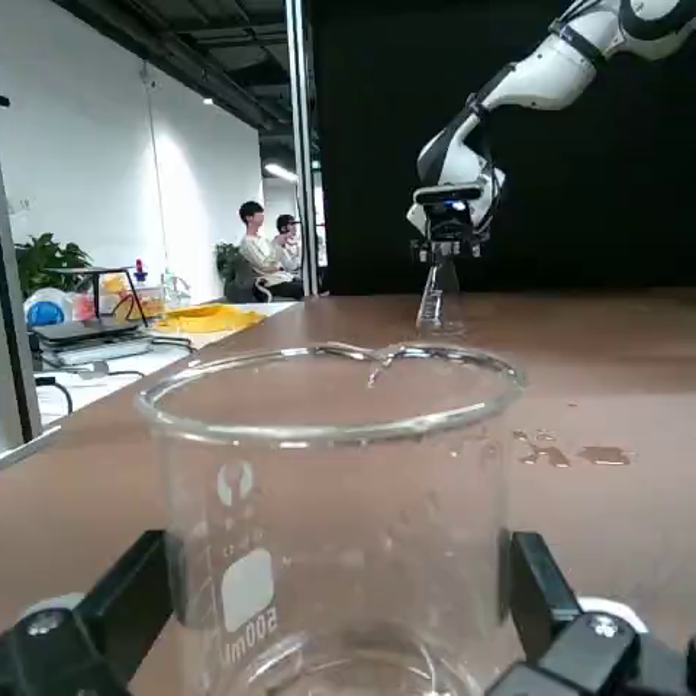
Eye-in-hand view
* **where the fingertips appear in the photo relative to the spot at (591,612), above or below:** above
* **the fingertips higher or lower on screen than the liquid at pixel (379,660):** higher
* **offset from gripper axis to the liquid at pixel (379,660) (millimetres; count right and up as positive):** +9, -28
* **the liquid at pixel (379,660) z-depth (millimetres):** 147
